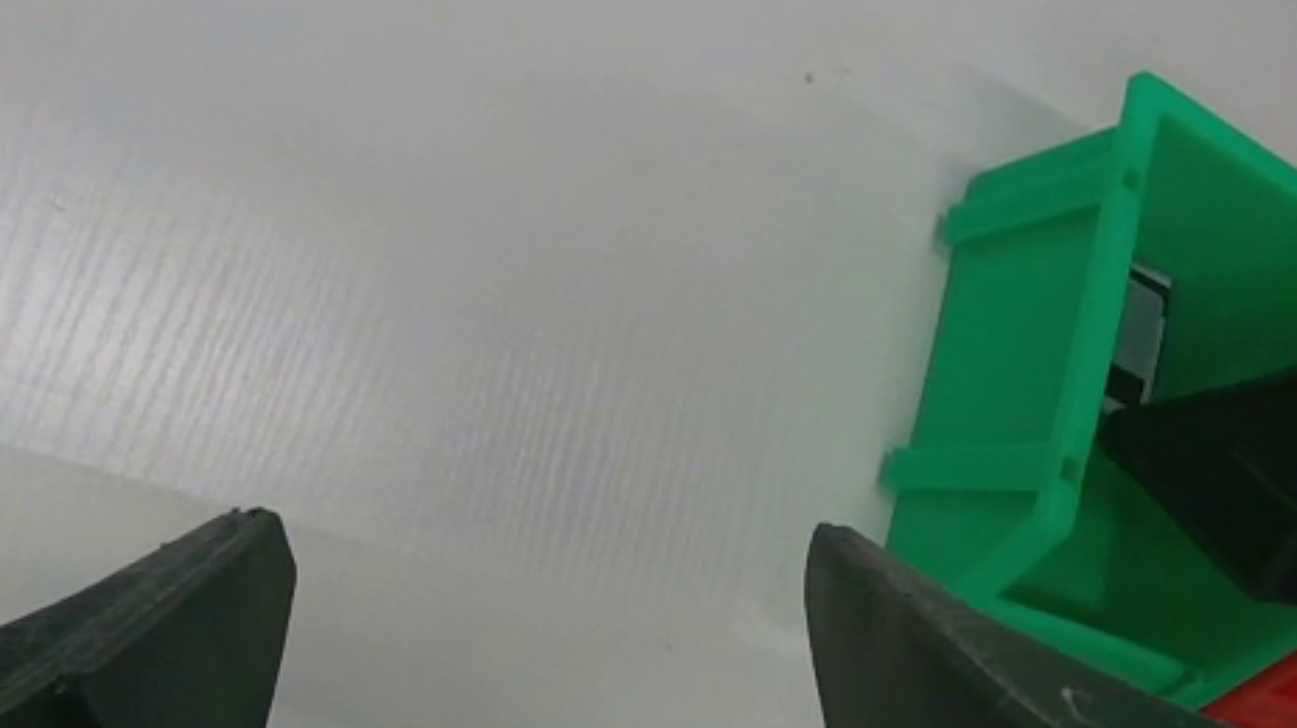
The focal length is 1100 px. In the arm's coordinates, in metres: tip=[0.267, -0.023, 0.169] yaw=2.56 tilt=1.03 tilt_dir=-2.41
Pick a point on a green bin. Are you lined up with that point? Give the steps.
Green bin: at (1018, 516)
Going straight down, the gripper lands at: (333, 521)
Offset right in the image: about 0.178 m
Offset up in the image: about 0.003 m
Image right, in the arm's axes = (cos(yaw), sin(yaw)) = (cos(2.56), sin(2.56)) = (-0.836, 0.549)
Image up, in the arm's axes = (-sin(yaw), cos(yaw)) = (-0.549, -0.836)
Move = offset right * image right + offset up * image up = 0.178 * (-0.836, 0.549) + 0.003 * (-0.549, -0.836) = (-0.150, 0.095) m
New position = tip + move = (0.267, -0.023) + (-0.150, 0.095) = (0.117, 0.072) m
Length of the move = sqrt((-0.150)^2 + 0.095^2) = 0.178 m
Lined up (within 0.02 m)? 0.178 >= 0.02, so no
